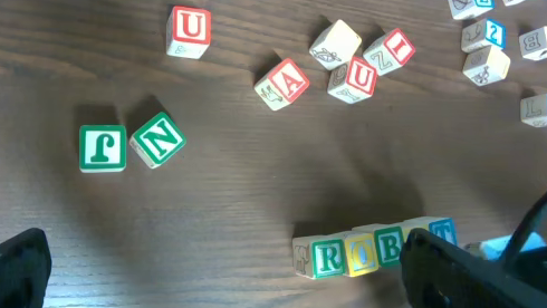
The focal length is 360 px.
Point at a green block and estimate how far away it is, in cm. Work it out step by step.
Location: (102, 138)
Edges: (79, 148), (125, 148)
Size in pixels = 125 − 79 = 46 px
Actual size ≈ 3.0 cm
Distance from the camera = focal length × actual size ÷ size in pixels = 360 × 3.0 ÷ 46 = 23.5 cm
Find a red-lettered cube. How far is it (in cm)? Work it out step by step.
Location: (189, 28)
Edges: (188, 8), (188, 57)
Size in pixels = 57 − 8 = 49 px
Actual size ≈ 3.9 cm
Distance from the camera = focal length × actual size ÷ size in pixels = 360 × 3.9 ÷ 49 = 28.7 cm
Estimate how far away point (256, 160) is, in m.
0.32
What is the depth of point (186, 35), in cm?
28.5
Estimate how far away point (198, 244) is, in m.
0.29
